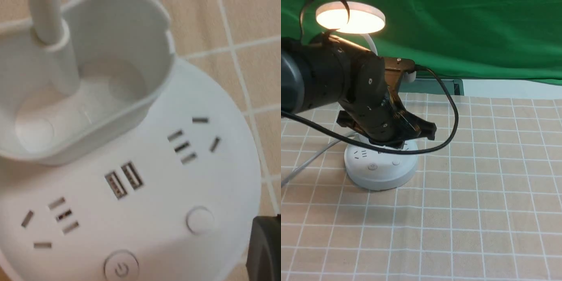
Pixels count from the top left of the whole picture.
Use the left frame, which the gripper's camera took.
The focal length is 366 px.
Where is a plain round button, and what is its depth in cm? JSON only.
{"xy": [200, 220], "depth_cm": 16.0}
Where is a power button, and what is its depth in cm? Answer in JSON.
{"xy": [120, 268], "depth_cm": 15.5}
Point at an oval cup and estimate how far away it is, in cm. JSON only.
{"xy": [59, 90], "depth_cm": 15.9}
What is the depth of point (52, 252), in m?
0.155
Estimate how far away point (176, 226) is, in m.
0.160
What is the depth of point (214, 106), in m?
0.171
